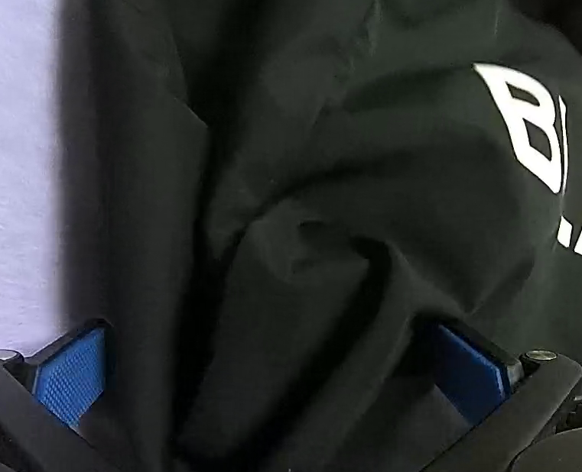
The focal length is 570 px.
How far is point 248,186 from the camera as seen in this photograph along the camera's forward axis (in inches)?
5.84

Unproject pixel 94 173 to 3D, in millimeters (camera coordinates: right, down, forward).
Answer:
(-63, -19, 174)

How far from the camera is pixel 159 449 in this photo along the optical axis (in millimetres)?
126

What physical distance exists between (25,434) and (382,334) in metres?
0.084

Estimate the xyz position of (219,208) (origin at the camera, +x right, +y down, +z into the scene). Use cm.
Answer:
(-1.8, -0.7, 14.6)

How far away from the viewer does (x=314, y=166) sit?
0.524ft

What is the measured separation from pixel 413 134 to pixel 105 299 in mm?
104

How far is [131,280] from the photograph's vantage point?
0.447 ft

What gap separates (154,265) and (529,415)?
0.306ft

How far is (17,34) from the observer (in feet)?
0.556

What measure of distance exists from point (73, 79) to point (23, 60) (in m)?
0.019

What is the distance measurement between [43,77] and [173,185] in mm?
72

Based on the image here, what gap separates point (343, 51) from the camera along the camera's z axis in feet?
0.547

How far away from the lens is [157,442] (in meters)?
0.126

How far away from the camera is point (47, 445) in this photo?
7.2cm

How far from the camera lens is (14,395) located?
0.275 ft

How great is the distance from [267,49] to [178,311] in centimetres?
8.0

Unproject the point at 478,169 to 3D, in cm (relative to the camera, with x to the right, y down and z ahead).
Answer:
(5.6, -1.9, 16.3)
